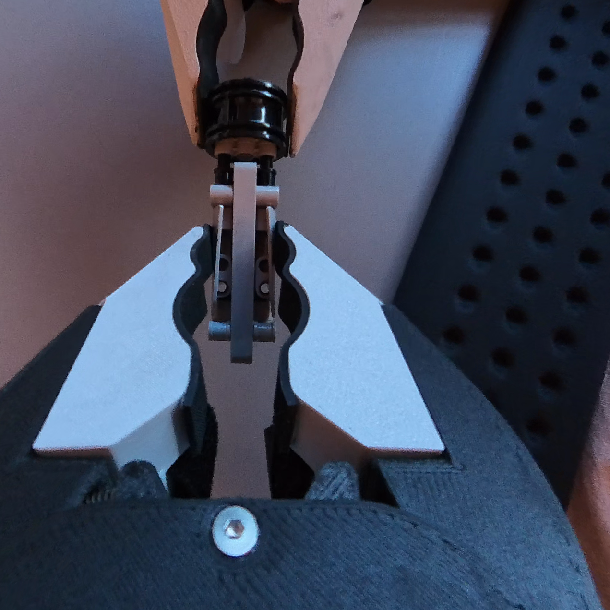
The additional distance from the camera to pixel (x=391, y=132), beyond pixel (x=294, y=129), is 8 centimeters.
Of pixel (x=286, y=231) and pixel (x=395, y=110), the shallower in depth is pixel (x=286, y=231).
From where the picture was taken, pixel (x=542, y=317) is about 20 centimeters away.
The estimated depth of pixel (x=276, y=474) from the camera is 20 centimeters.
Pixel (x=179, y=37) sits 13 centimeters from the camera.
